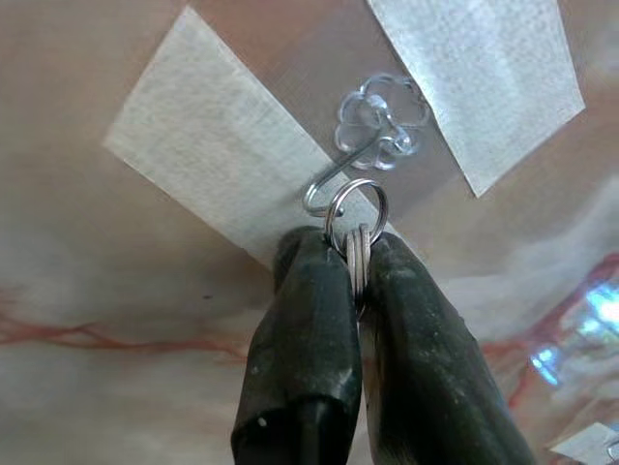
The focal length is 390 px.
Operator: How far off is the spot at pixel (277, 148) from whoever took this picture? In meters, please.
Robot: That's 0.09 m.
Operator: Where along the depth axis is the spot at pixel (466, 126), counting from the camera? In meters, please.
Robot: I'd say 0.10 m.
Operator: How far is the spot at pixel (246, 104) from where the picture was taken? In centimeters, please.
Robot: Close to 8 cm.
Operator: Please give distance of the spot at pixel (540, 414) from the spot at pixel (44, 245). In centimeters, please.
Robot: I get 25 cm.
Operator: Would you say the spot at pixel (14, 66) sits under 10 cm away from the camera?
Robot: yes
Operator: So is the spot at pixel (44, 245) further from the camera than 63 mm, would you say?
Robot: yes
